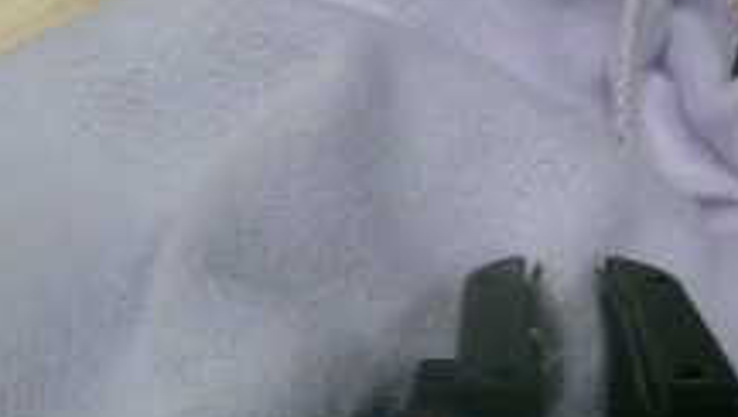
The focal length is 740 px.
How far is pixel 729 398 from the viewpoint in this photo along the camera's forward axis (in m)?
0.07

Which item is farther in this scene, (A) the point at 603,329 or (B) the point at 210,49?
(B) the point at 210,49

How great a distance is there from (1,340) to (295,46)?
2.98 inches

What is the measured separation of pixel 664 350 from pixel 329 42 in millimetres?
98

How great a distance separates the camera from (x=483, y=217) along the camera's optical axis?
0.422 ft

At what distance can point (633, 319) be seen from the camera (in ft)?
0.28

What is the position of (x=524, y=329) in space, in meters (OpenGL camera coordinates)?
(0.019, -0.015, -0.087)

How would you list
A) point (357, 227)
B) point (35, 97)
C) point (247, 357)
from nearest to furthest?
point (247, 357)
point (357, 227)
point (35, 97)

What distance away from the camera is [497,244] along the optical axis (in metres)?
0.12

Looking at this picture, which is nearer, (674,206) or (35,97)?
(674,206)

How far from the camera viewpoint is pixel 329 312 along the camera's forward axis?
0.12 m

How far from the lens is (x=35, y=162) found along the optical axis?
5.64 inches

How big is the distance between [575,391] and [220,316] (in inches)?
1.97

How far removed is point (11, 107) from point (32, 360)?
2.49 inches

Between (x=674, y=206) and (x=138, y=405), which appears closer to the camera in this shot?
(x=138, y=405)

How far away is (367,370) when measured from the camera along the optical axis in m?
0.10

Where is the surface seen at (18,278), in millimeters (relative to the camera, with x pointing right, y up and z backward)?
(-50, -11, -118)

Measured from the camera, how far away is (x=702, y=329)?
0.266 ft

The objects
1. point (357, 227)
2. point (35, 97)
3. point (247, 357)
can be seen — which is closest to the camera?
point (247, 357)

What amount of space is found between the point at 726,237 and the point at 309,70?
8.8 centimetres

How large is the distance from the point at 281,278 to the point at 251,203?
13mm

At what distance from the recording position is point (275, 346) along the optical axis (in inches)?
4.00

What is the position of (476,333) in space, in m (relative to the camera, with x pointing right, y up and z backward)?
(0.013, -0.015, -0.088)
